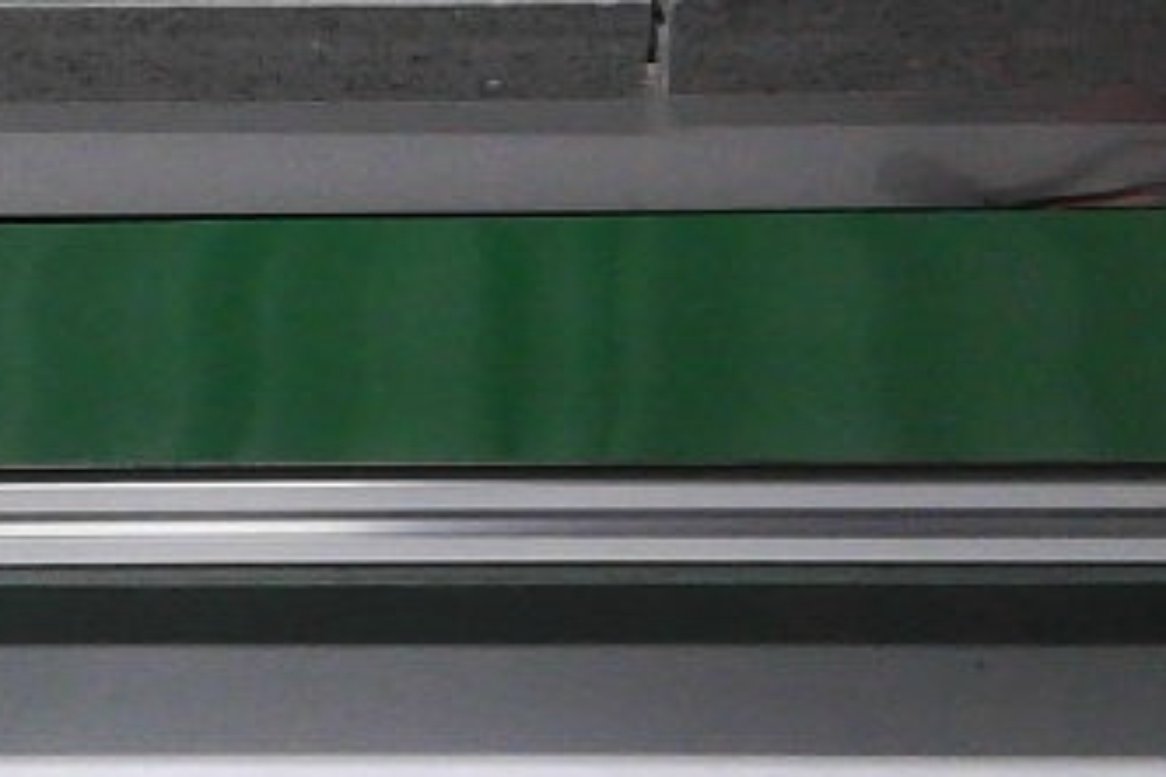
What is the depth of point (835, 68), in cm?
64.2
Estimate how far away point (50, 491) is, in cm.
36.6
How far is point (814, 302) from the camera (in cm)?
43.1
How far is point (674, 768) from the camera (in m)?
0.375
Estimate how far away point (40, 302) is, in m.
0.446
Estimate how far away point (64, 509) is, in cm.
36.9
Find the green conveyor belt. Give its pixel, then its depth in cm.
(1020, 334), 41.4 cm
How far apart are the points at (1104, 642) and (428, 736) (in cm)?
16.6
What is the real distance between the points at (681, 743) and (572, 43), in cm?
32.9
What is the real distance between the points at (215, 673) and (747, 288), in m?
0.166
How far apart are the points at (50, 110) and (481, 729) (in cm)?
37.7
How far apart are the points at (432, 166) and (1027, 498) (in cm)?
36.4
